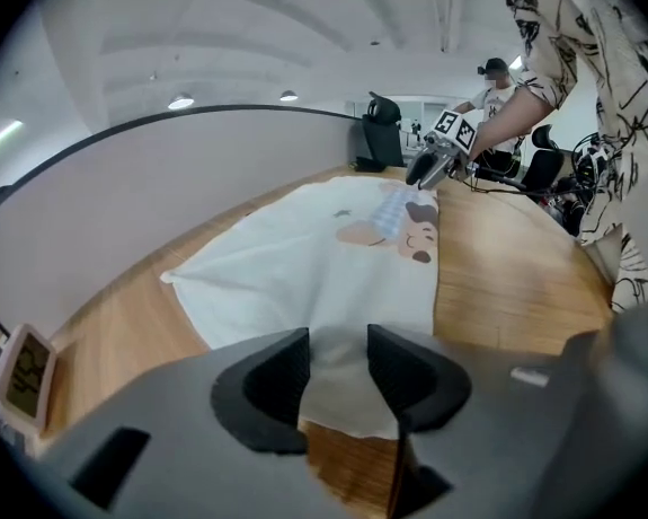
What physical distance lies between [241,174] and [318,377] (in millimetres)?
461

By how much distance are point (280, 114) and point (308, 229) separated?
1.428 ft

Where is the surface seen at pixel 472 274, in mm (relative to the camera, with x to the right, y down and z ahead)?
(157, 19, 146)

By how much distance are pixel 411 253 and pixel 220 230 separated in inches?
12.86

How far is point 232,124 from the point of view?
311mm

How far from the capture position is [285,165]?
1.627ft

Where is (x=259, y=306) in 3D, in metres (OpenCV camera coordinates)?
(-0.054, 0.040, 0.138)

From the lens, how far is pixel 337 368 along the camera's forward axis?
0.325 ft

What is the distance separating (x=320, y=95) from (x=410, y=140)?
4.251 m

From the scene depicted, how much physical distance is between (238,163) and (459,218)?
1.645 ft

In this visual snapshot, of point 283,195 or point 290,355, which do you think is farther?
point 283,195

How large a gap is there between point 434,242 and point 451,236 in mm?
47

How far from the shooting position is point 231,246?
0.229 m

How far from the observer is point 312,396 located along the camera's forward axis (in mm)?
92

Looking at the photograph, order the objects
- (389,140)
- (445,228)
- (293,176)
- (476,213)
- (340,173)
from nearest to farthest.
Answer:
(445,228) < (476,213) < (293,176) < (340,173) < (389,140)

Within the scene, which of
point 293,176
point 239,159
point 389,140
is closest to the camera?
point 239,159

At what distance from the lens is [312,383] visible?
9.6cm

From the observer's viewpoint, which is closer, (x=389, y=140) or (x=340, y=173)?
(x=340, y=173)

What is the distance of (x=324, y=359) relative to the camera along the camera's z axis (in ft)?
0.343

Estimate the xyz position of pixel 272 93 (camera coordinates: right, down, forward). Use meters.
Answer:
(-1.908, -5.717, 4.283)

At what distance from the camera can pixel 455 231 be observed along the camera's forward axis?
213mm

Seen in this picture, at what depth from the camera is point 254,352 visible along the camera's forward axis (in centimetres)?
6.9

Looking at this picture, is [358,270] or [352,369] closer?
[352,369]
